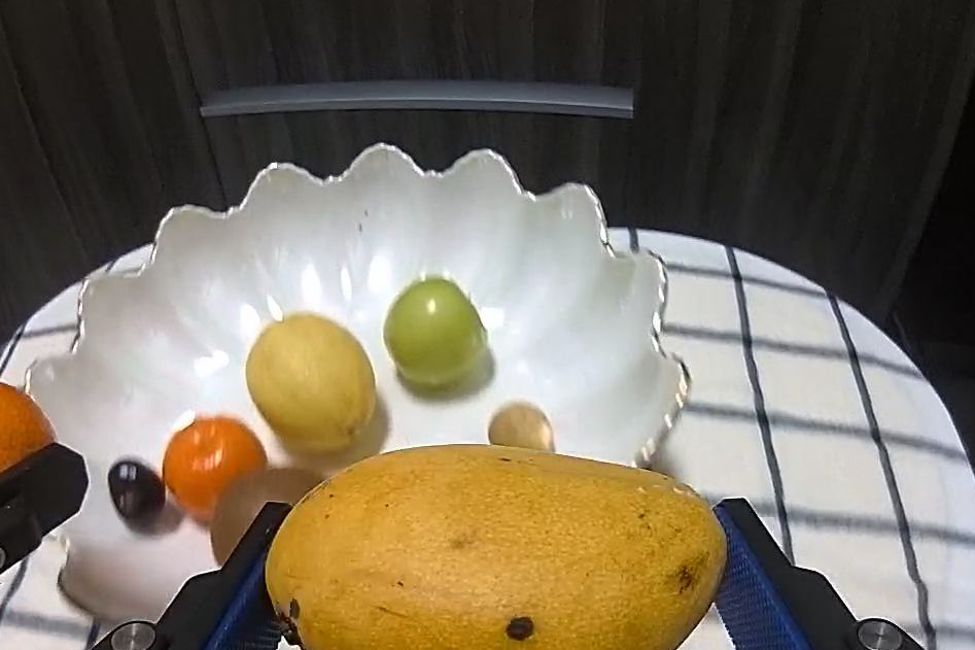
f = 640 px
Operator: Looking at the gripper camera image, is the green fruit near column 433, row 327 narrower than 90 millimeters?
Robot: Yes
Operator: Given a maximum jaw aperture of 91 millimeters, is the lemon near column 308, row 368 narrow enough to be grasped between the jaws?
Robot: Yes
Operator: Which side of the image would the white scalloped bowl near column 571, row 312 move toward on its way to the lemon, the left or the right?
Robot: Left
